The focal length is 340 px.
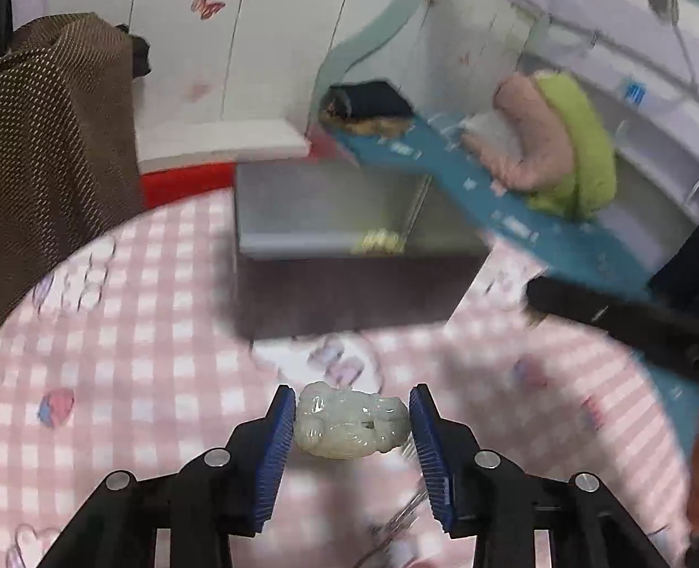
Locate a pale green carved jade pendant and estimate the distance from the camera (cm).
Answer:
(351, 428), 11.5 cm

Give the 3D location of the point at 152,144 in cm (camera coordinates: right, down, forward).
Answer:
(-69.3, -50.3, 100.5)

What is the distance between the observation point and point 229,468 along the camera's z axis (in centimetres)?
7.1

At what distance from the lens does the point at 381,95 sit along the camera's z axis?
123.4cm

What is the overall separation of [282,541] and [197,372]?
3.85 inches

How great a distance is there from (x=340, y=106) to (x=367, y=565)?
4.407ft

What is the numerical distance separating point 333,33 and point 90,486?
1536 millimetres

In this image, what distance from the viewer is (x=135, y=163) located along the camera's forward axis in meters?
0.826

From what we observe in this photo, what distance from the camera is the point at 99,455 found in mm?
121

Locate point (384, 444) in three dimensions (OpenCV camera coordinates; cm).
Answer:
(1.3, 5.8, 11.7)

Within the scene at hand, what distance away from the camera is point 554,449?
178 mm

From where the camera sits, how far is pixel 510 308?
0.267 metres

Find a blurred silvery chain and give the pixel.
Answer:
(404, 514)

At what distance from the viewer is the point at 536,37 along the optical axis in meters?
1.398

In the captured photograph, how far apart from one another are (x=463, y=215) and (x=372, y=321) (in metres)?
0.092

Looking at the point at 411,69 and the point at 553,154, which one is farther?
the point at 411,69

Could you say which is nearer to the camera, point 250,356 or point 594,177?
point 250,356

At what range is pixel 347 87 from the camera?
122.2cm

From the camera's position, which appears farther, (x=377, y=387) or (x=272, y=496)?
(x=377, y=387)
